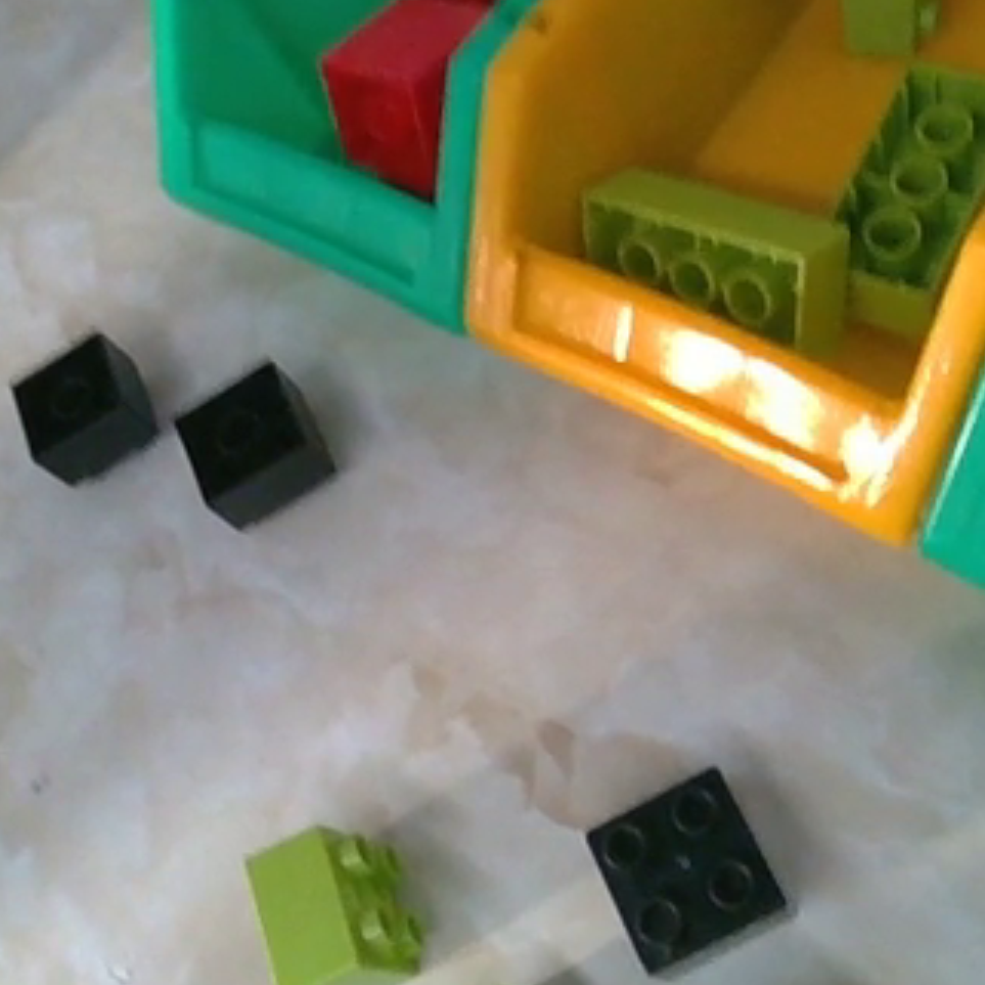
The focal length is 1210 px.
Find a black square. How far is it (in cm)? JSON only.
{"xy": [256, 446], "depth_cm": 32.0}
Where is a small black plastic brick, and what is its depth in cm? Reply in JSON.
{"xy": [691, 882], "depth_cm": 24.2}
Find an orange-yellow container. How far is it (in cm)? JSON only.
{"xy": [679, 53], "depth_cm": 30.6}
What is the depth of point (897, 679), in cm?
26.6
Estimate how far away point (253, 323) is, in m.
0.37
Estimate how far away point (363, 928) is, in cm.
25.1
